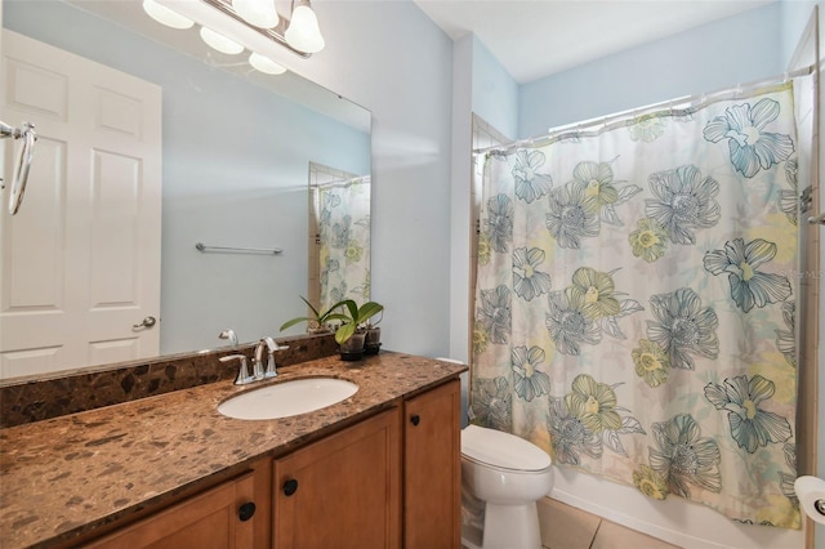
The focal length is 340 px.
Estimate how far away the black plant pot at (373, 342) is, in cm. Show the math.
Edges: (372, 327), (373, 355)
Actual span ≈ 11.9 cm
Span in pixels = √((373 − 372)² + (355 − 327)²) = 28 px
Distance from the camera = focal length × actual span ÷ span in pixels = 340 × 11.9 ÷ 28 = 144.5 cm
